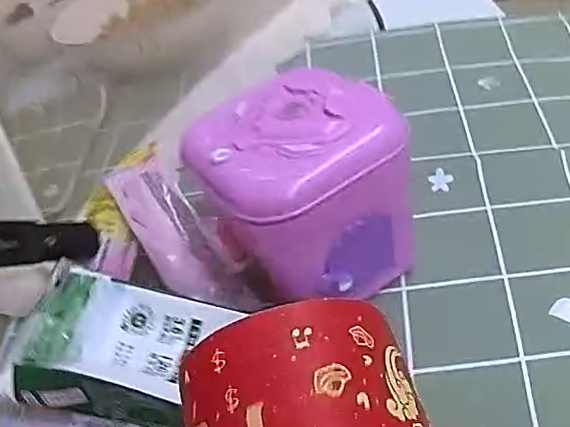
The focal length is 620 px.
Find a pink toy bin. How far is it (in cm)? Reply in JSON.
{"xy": [304, 164], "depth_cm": 22.7}
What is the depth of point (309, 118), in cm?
23.9
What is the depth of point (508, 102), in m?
0.372
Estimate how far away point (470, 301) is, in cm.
28.4
